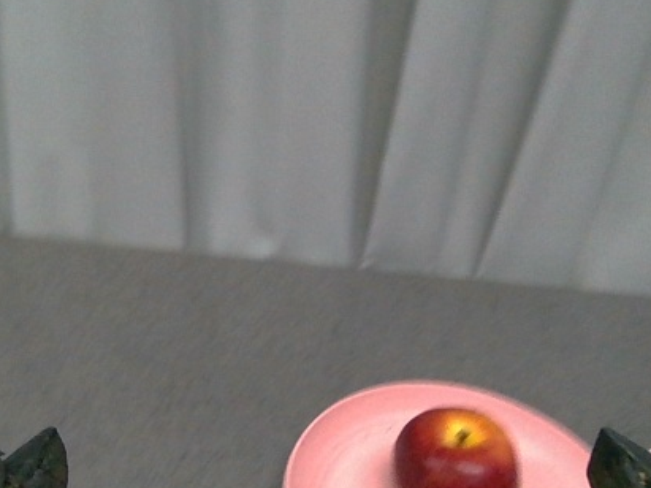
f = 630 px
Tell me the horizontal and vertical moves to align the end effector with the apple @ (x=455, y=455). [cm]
right 10.6 cm and down 19.3 cm
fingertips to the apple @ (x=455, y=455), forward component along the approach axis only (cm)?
20.7 cm
